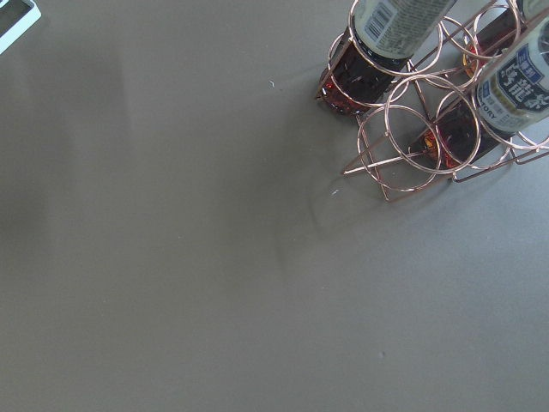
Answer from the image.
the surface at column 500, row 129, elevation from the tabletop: 11.0cm.
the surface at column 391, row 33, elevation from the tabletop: 14.0cm.
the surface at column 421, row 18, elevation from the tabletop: 16.1cm.
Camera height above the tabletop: 39.5cm.
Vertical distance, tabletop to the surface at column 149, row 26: 0.0cm.
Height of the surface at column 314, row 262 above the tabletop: 0.0cm.
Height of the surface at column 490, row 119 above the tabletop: 11.4cm.
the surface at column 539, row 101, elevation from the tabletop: 15.9cm.
